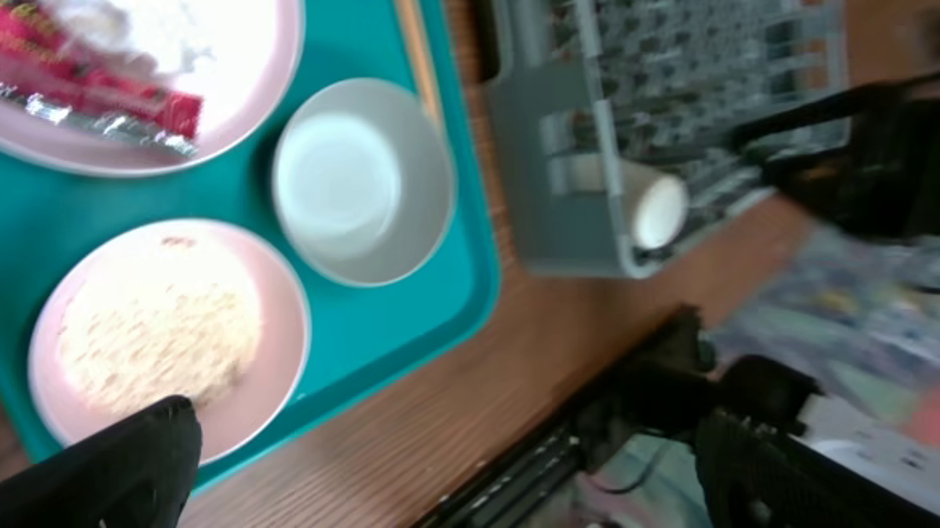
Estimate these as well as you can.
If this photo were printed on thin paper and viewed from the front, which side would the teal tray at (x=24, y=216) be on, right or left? left
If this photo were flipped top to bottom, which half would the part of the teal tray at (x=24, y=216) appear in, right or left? left
